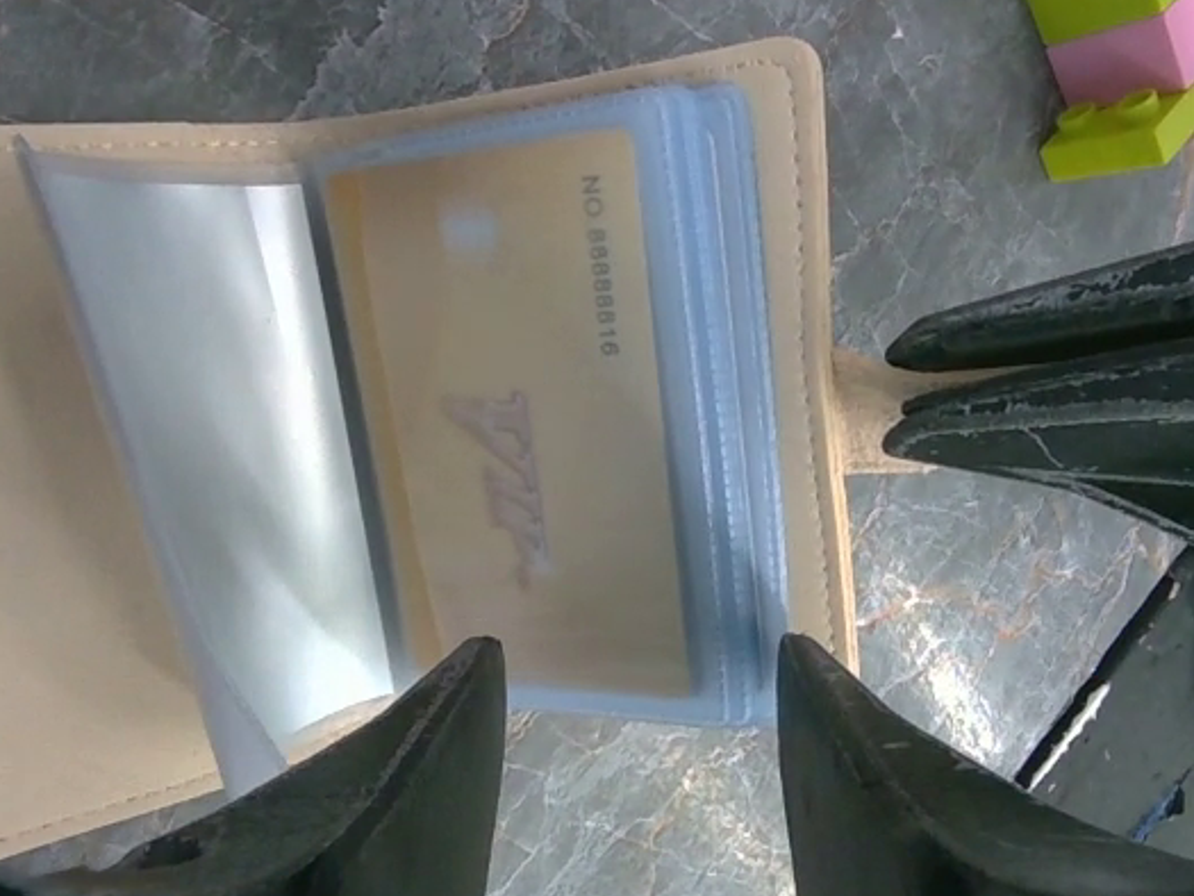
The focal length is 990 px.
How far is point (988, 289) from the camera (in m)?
0.249
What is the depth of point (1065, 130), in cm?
24.9
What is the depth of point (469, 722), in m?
0.118
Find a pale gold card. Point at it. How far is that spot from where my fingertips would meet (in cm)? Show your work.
Where the fingertips would meet: pixel (637, 656), depth ≈ 14.9 cm
Pale gold card: pixel (490, 251), depth ≈ 13.7 cm
Forward = object depth - fingertip depth = 13.7 - 14.9 = -1.2 cm
Right of the fingertips ≈ -2.0 cm
Down from the fingertips ≈ -5.8 cm
Total distance = sqrt(forward^2 + right^2 + down^2) = sqrt((-1.2)^2 + (-2.0)^2 + (-5.8)^2) = 6.3 cm
